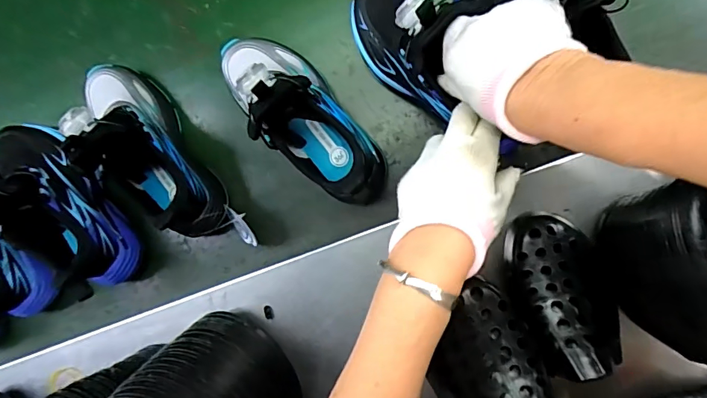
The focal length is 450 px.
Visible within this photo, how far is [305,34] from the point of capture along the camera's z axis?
1.619 feet

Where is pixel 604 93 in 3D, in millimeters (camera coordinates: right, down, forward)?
(137, -58, 246)

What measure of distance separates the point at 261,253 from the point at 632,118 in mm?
378

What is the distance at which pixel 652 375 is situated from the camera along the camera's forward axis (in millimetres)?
444

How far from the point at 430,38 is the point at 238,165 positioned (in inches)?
10.53

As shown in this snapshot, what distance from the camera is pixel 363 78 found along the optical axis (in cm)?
47.8

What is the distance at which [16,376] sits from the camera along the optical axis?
54.4cm

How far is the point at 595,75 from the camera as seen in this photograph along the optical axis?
25.3 centimetres

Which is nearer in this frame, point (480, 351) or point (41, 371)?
point (480, 351)

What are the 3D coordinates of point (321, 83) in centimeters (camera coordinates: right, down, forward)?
(-3.2, -11.4, 45.4)

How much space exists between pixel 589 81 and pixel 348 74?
0.273 metres

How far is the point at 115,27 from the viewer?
1.727ft

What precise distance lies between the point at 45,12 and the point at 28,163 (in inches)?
7.42

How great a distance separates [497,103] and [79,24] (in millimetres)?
494

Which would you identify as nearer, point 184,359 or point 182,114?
point 184,359

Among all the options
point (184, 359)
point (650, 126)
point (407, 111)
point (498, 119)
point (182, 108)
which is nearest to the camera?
point (650, 126)

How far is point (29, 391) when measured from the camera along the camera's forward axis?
0.546 meters

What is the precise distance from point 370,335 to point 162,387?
167 mm

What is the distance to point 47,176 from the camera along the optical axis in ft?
1.559

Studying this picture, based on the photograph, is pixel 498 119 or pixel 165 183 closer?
pixel 498 119

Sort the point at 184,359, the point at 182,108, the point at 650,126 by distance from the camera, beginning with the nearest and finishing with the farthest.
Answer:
the point at 650,126 < the point at 184,359 < the point at 182,108

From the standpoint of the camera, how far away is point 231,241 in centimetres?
50.4

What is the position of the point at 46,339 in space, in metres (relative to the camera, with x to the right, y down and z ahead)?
(-0.380, 0.174, 0.567)
